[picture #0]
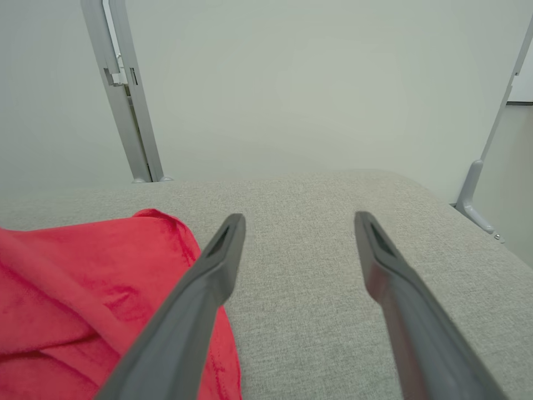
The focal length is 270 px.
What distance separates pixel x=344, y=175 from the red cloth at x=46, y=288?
15.5 inches
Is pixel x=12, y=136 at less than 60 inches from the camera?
Yes
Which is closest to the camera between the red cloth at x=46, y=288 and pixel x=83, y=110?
The red cloth at x=46, y=288
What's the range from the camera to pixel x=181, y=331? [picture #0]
2.6 inches
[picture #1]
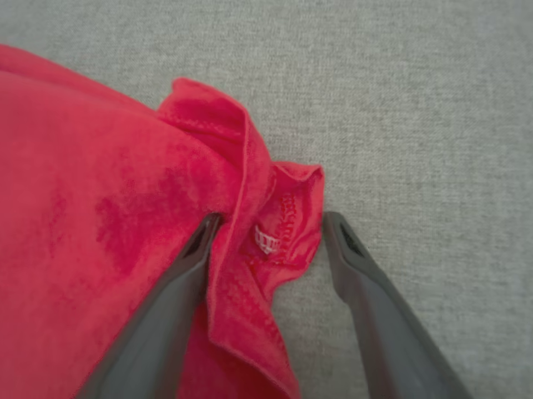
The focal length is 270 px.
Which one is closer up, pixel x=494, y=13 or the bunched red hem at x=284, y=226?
The bunched red hem at x=284, y=226
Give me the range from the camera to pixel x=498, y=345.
3.4 inches
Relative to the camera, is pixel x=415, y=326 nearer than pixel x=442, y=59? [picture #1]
Yes
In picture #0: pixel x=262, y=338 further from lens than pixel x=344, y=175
No
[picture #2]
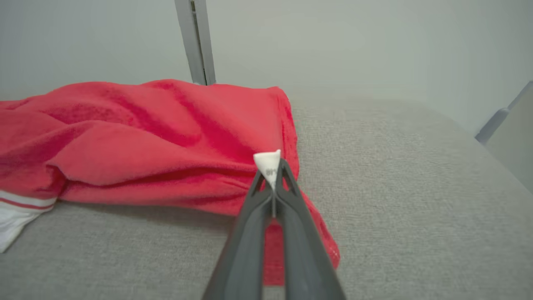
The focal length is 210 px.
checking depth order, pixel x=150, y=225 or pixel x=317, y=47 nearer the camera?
Pixel x=150, y=225
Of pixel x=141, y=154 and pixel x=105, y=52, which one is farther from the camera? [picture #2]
Pixel x=105, y=52
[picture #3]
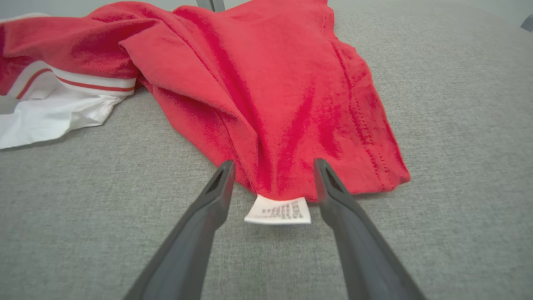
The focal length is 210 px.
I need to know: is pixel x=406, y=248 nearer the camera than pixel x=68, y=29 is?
Yes
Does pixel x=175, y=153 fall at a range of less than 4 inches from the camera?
No
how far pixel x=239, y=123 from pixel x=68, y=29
7.2 inches
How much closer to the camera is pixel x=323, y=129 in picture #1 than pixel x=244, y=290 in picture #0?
5.4 inches
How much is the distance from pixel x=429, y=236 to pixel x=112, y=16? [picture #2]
31.2 inches
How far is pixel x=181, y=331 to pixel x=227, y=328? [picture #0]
6.1 inches
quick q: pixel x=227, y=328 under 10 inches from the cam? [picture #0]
Yes
